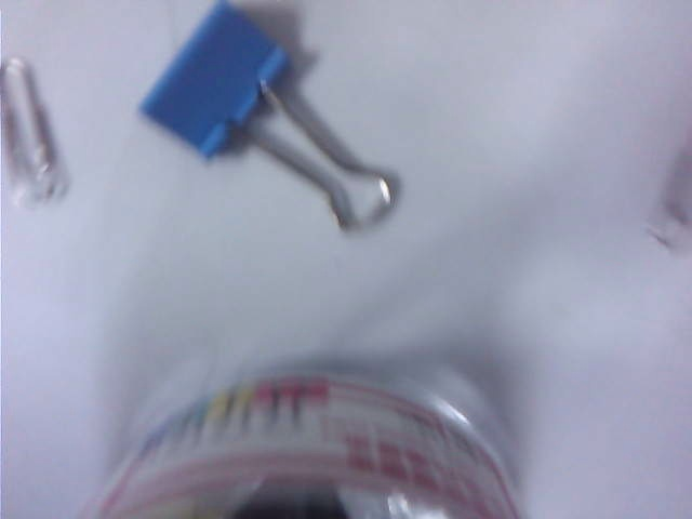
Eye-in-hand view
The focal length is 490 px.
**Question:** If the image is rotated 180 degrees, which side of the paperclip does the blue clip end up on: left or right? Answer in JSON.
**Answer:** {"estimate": "left"}

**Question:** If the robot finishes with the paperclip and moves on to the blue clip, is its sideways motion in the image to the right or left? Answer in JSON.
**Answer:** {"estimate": "right"}

